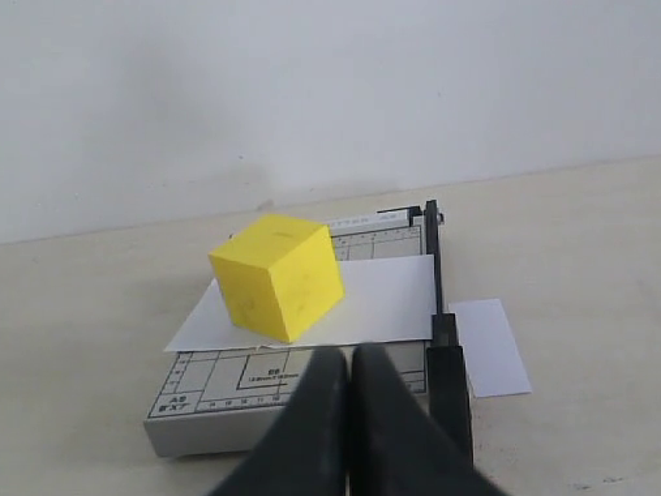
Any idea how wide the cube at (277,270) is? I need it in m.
0.085 metres.
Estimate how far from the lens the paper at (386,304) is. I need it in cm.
45.4 centimetres.
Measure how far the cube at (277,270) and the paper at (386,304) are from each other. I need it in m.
0.088 metres.
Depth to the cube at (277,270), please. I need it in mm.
413 millimetres.
